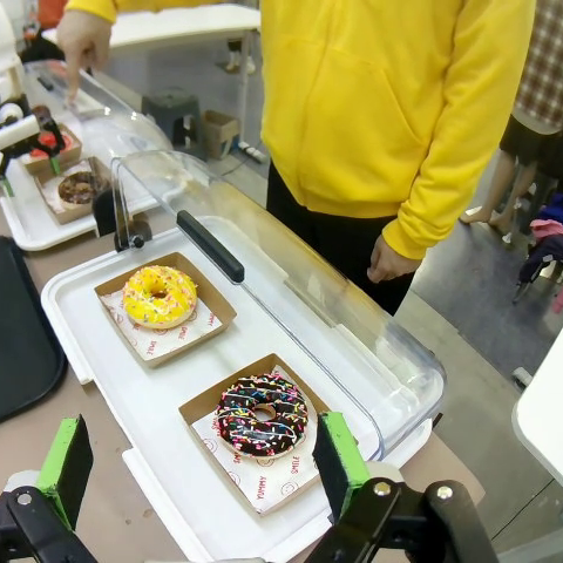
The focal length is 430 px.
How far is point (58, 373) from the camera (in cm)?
47.0
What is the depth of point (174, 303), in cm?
52.3
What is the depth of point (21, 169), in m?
0.79
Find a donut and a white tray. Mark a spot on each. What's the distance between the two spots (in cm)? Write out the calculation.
Donut: pixel (258, 439), depth ≈ 40.0 cm
White tray: pixel (143, 398), depth ≈ 46.1 cm
Gap in the image plane ≈ 12.7 cm
Depth gap = 46.1 - 40.0 = 6.1 cm
Straight-line distance = √(gap in the image plane² + depth gap²) = √(12.7² + 6.1²) = 14.1 cm
